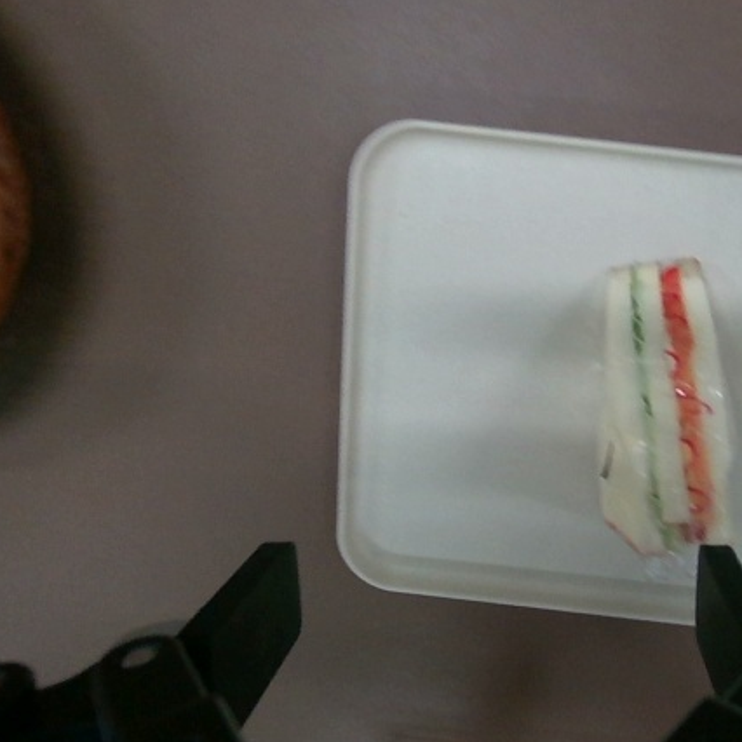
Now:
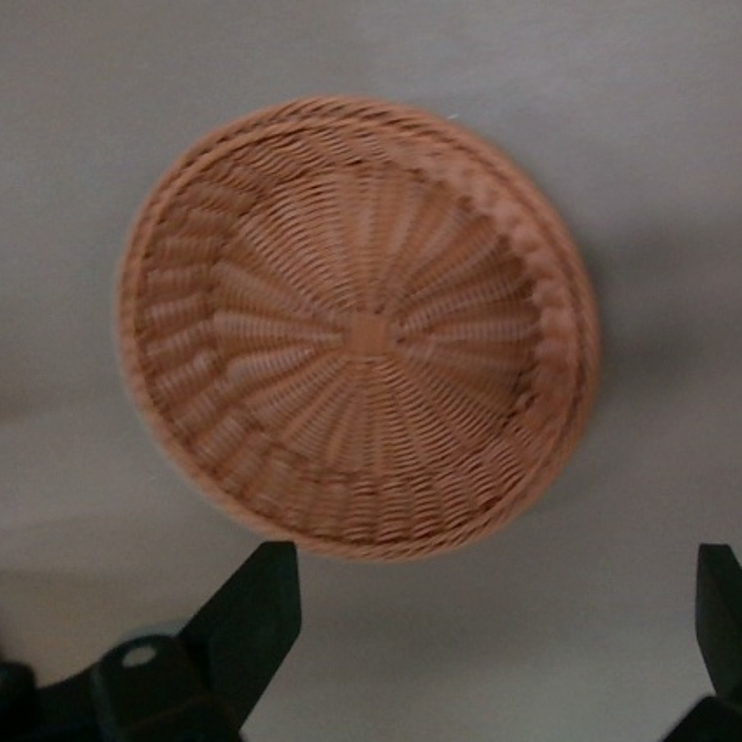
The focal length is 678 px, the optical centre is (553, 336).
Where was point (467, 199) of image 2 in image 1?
out of view
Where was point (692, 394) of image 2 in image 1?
[191, 379]
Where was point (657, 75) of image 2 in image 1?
out of view
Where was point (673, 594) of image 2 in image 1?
[137, 617]
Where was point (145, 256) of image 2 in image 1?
out of view
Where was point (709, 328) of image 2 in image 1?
[222, 305]
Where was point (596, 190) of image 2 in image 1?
[108, 91]
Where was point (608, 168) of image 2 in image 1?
[127, 68]
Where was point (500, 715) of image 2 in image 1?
out of view
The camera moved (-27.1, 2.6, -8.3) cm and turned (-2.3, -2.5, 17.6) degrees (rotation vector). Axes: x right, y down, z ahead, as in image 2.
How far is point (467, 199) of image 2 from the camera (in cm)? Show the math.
Same point in image 1: out of view, so can't triangulate
Depth ≈ 42.0 cm
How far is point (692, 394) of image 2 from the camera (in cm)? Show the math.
Same point in image 1: (191, 379)
Lens distortion: small
Without the rotation = (191, 379) rotated by (2.3, 2.5, -17.6) degrees = (254, 452)
Disparity in x = 254 - 692 = -438 px
Pixels from centre = 254 - 553 = -299 px
Depth = (focal length * move right - pixels from centre * move ahead) / disparity = (678 * (-27.1) - (-299) * (-8.3)) / (-438) = (-18373.8 - 2481.7) / (-438) = -20855.5 / (-438) = 47.6 cm
